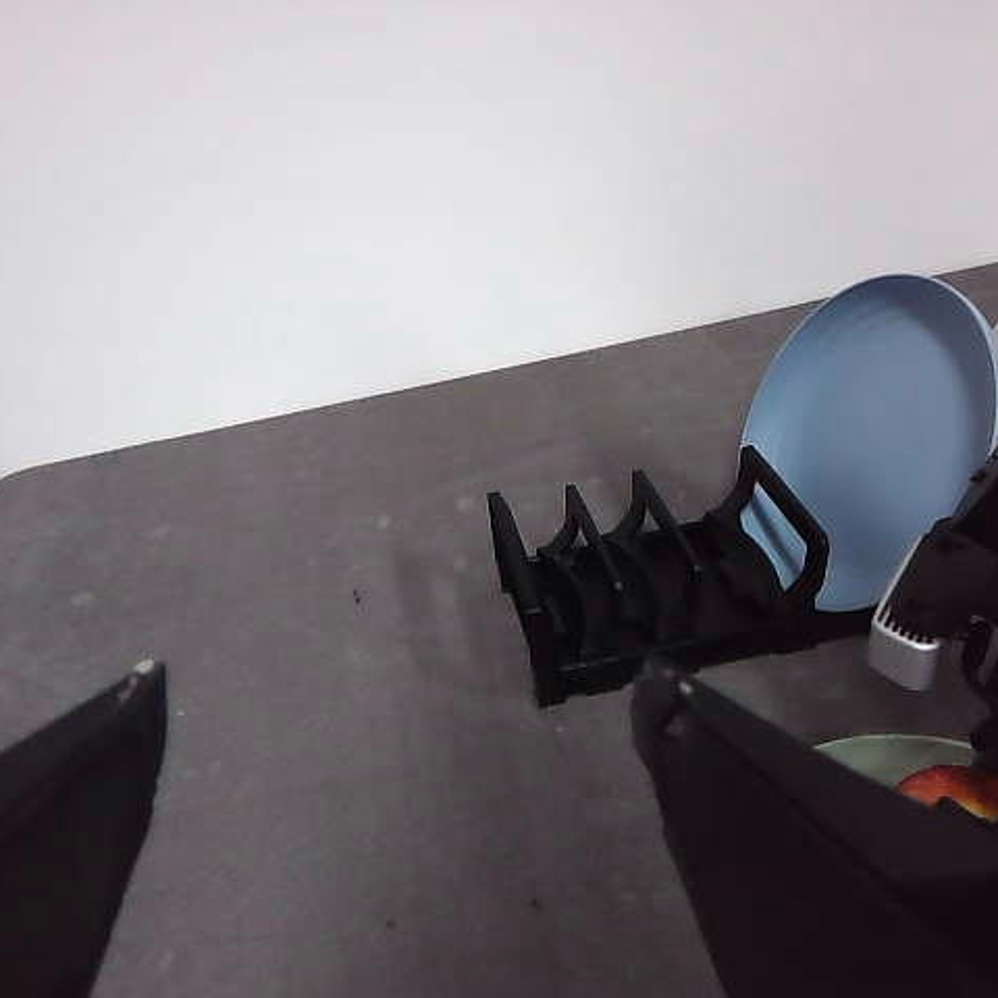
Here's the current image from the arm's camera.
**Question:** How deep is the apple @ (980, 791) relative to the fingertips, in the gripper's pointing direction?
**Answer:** 0.183 m

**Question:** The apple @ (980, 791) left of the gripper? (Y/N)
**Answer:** N

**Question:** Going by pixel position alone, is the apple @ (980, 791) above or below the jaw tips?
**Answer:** below

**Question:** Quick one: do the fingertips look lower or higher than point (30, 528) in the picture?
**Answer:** lower

